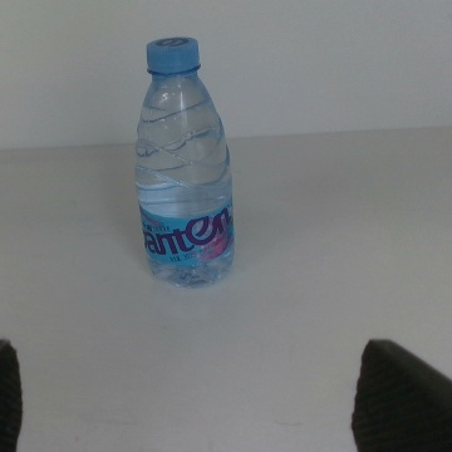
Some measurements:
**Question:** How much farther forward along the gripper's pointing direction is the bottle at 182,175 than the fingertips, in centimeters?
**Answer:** Still 24.5 cm.

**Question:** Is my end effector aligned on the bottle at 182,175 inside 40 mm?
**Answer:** yes

